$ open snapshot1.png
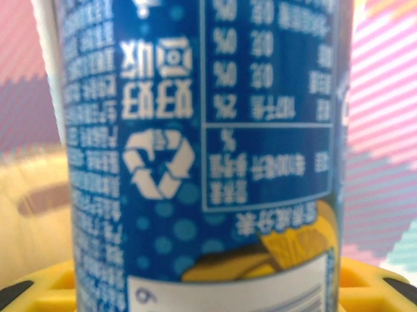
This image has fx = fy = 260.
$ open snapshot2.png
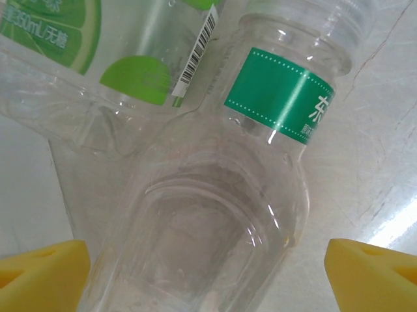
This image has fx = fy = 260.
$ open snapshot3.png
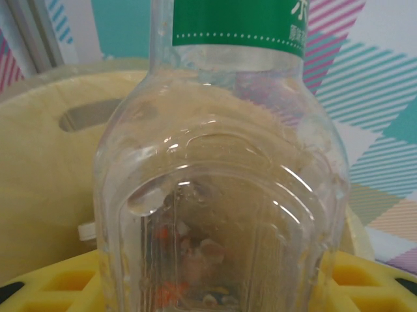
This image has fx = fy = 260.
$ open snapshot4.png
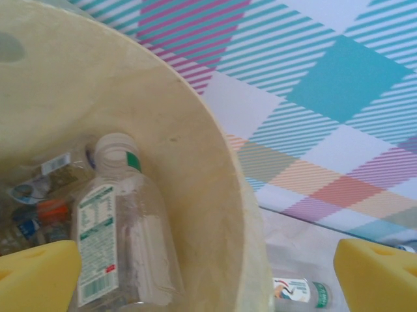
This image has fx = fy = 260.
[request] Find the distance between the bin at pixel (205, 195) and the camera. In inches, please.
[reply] 7.2 inches
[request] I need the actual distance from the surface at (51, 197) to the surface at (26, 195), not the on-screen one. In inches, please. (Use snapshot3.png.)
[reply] 1.0 inches
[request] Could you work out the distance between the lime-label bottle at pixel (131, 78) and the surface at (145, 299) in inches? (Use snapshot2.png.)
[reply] 5.1 inches
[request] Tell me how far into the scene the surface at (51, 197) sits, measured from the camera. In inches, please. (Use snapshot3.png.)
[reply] 9.4 inches
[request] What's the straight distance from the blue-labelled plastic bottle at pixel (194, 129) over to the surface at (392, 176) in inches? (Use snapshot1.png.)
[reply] 7.8 inches
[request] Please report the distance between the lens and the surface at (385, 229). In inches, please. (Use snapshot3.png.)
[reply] 15.9 inches
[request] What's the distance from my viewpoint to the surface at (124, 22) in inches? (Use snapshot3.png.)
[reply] 11.1 inches
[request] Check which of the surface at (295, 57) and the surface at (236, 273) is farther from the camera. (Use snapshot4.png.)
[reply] the surface at (295, 57)
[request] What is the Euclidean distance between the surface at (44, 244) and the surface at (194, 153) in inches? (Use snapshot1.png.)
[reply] 7.0 inches
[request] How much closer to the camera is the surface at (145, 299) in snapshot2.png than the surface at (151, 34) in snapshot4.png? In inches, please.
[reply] 4.1 inches
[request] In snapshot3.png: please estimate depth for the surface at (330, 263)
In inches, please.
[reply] 2.8 inches
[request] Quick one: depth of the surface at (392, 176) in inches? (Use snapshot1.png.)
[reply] 7.3 inches
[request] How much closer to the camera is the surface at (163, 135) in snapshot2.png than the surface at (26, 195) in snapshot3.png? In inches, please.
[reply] 3.4 inches
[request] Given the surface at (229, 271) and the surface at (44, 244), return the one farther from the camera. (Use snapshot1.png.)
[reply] the surface at (44, 244)
